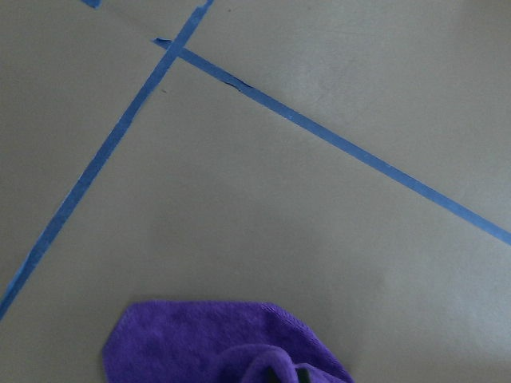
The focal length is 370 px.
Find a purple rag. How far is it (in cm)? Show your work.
Position in the image: (180, 342)
Edges: (107, 341), (319, 341)
Apparent size = 319 - 107 = 212 px
Physical size ≈ 15.6 cm
Depth = focal length · physical size / apparent size = 370 · 15.6 / 212 = 27.2 cm
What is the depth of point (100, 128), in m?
0.29
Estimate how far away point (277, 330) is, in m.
0.28
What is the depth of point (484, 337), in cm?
31.3
